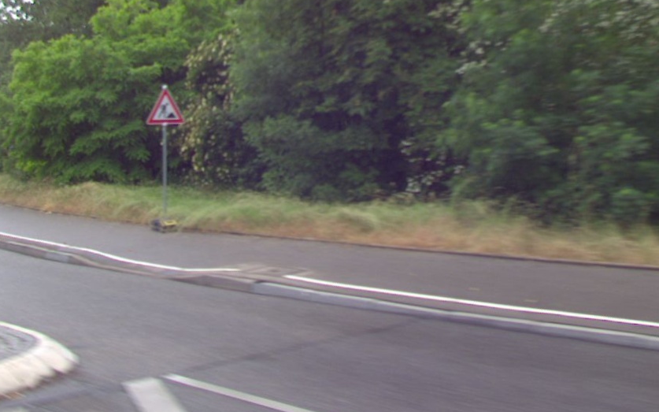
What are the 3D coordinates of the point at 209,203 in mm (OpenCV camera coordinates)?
(-3053, -59, 19636)

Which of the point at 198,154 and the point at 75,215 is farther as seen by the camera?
the point at 198,154

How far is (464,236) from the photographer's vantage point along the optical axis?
1249 cm

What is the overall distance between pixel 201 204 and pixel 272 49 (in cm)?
425

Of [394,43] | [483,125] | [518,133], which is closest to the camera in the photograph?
[518,133]

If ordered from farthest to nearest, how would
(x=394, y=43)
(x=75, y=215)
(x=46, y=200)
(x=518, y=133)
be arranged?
(x=46, y=200)
(x=75, y=215)
(x=394, y=43)
(x=518, y=133)

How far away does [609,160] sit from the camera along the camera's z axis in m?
12.3

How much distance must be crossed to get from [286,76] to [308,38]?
117 centimetres

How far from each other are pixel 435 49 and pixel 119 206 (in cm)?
844

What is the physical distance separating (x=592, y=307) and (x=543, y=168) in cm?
589

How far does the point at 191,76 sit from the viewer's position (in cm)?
2417

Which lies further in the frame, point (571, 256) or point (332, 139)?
point (332, 139)

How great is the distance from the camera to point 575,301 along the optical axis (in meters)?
8.61

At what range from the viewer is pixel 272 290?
10141mm

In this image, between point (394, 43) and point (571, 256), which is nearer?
point (571, 256)

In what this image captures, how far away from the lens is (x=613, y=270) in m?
10.2

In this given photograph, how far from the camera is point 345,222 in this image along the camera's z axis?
14.0 meters

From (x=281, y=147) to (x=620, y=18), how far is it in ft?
27.7

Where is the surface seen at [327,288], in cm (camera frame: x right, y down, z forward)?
(-3, 100, 990)

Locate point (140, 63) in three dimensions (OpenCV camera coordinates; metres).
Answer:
(-6.15, -4.50, 25.11)

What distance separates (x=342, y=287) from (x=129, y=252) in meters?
5.81

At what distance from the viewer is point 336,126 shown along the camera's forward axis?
2076 cm

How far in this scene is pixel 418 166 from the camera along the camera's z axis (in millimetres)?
19560
